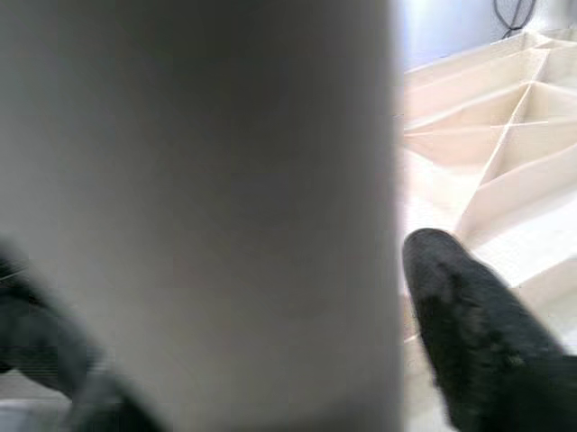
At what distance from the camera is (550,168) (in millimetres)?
271

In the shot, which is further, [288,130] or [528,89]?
[528,89]

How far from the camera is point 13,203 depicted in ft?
0.139

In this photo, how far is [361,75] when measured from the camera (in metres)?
0.057

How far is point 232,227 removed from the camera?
44mm

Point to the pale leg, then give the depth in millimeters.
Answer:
(197, 206), 43 millimeters

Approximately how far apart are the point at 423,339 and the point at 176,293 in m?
0.057

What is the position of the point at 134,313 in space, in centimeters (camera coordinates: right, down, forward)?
(-2.1, 1.4, 5.0)

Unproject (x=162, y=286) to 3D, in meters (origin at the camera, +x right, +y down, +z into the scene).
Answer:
(-0.016, 0.010, 0.047)

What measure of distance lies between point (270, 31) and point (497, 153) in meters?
0.298

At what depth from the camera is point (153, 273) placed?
1.83 inches

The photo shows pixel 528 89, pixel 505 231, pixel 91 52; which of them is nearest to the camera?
pixel 91 52

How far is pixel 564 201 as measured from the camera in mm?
255

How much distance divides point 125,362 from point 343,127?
46 mm

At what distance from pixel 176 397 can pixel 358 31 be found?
67 mm

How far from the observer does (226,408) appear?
59mm

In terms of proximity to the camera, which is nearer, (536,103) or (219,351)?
(219,351)

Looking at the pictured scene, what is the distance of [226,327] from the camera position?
0.051 meters
